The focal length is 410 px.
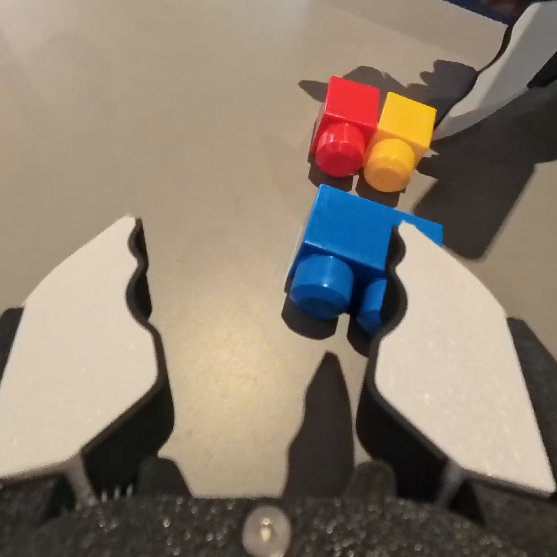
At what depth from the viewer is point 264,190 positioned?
0.23 m

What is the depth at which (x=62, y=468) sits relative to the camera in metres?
0.06

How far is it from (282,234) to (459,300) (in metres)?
0.13

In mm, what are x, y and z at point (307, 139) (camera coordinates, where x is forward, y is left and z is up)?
(257, -18, 91)

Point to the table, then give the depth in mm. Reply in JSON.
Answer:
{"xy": [100, 106], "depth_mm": 236}

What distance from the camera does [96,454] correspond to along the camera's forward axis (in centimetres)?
6.3

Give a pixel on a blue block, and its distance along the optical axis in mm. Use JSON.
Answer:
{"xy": [343, 238], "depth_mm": 184}

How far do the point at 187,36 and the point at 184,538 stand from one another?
1.045ft

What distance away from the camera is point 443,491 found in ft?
0.22

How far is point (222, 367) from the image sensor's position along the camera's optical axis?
0.18m

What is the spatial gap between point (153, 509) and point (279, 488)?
0.392 feet

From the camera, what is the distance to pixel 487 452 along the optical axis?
0.07 m

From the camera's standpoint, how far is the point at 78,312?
0.09m

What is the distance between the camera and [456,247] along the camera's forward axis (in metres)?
0.24

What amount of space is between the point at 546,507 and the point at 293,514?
0.04 m

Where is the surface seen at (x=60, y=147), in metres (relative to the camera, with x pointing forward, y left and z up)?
(0.216, 0.119, 0.073)
